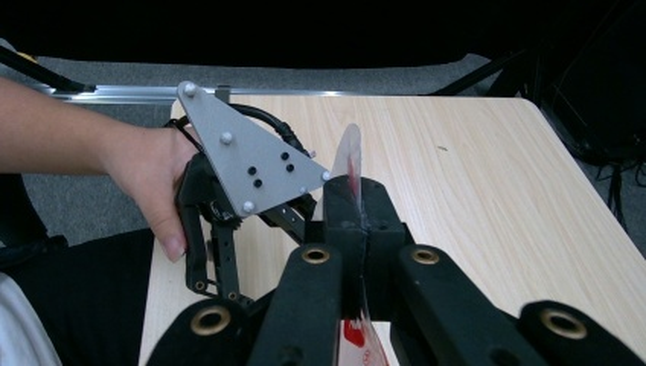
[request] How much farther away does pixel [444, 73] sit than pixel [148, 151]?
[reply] 129.2 cm
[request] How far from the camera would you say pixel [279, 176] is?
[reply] 17.7 cm
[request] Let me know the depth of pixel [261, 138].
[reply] 17.1 cm
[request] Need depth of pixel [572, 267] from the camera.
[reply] 40.3 cm
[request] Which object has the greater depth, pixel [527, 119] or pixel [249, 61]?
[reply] pixel [249, 61]
